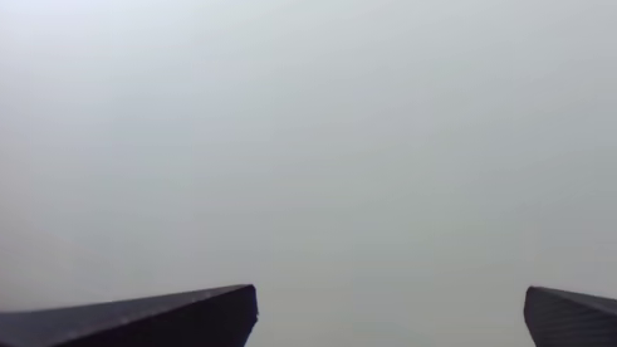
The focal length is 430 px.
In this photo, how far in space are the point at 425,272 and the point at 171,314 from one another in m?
0.625

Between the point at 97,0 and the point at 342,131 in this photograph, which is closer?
the point at 342,131

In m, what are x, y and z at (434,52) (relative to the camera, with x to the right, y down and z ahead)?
(0.199, -0.200, 0.664)

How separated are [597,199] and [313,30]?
0.564 meters

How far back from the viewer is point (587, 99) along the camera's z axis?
623 millimetres

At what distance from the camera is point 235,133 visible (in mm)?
700

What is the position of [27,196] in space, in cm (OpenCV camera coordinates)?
(-59.1, 4.1, 75.4)

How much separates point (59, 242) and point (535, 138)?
888 mm

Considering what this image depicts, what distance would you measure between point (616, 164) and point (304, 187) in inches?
21.31

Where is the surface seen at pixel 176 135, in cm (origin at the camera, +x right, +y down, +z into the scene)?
(-22.7, -6.5, 71.4)

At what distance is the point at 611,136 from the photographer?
0.615 metres

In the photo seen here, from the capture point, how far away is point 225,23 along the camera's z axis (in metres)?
0.714

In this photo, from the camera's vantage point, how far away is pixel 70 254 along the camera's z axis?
73.1cm

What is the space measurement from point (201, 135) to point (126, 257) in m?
0.256

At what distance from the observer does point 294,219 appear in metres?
0.680

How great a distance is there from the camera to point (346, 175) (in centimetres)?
67.3

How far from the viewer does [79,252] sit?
2.391 feet

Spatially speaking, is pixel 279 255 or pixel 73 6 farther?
pixel 73 6

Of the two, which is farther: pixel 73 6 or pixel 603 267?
pixel 73 6

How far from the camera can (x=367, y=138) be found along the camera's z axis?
2.204 ft

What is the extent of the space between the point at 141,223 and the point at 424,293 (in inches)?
19.34
